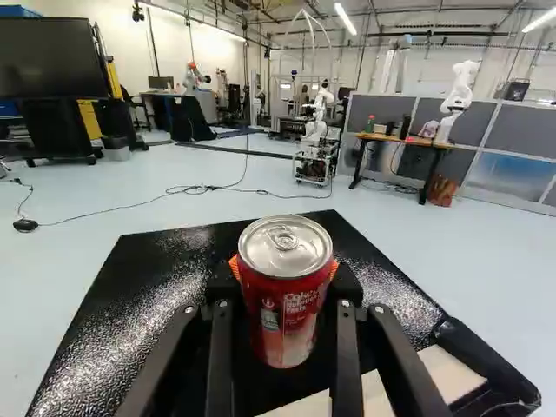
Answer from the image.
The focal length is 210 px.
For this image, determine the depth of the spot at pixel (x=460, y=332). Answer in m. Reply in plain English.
The spot at pixel (x=460, y=332) appears at a camera distance of 0.25 meters.

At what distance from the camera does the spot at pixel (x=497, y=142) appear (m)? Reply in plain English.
Looking through the camera, the spot at pixel (x=497, y=142) is about 2.55 meters away.

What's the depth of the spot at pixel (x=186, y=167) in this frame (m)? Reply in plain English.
The photo places the spot at pixel (x=186, y=167) at a depth of 3.34 meters.

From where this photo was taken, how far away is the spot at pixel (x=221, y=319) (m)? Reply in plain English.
Measured from the camera, the spot at pixel (x=221, y=319) is 0.12 meters away.

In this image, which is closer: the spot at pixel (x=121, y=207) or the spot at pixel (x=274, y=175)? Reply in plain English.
When the spot at pixel (x=121, y=207) and the spot at pixel (x=274, y=175) are compared by distance to the camera, the closer is the spot at pixel (x=121, y=207).

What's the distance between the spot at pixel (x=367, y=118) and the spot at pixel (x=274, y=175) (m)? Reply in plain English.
The 3D distance between the spot at pixel (x=367, y=118) and the spot at pixel (x=274, y=175) comes to 1.60 meters.

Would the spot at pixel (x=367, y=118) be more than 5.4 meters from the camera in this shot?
no

